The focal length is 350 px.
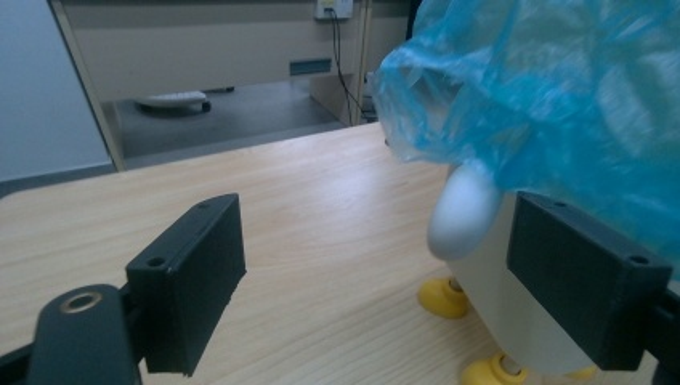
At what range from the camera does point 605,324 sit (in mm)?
68

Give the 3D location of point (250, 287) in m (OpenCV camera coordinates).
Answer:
(-0.084, 0.092, 0.332)

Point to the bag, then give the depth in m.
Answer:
[563, 97], 0.120 m

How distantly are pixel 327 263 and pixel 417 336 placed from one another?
11.3 cm

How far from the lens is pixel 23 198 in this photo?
416 mm

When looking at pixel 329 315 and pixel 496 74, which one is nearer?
pixel 496 74

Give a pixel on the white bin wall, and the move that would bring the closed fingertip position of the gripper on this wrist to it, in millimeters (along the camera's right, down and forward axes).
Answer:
[499,295], offset (87, 57, 98)

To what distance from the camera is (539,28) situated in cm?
12.6

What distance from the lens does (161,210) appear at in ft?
1.361

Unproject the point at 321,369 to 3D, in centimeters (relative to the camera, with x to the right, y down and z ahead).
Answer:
(-1.4, 14.2, 27.5)

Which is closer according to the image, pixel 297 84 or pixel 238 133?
pixel 238 133

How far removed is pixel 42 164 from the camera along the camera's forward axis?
1.300 metres

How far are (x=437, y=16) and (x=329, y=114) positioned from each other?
6.340ft

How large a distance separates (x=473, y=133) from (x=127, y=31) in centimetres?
144.8

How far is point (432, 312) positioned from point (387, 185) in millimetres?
206

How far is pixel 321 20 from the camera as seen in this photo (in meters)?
1.509

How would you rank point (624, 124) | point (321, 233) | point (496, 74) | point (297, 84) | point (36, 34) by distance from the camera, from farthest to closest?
point (297, 84) → point (36, 34) → point (321, 233) → point (496, 74) → point (624, 124)

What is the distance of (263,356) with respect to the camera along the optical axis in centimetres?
27.9

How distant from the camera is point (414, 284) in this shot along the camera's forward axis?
0.349m
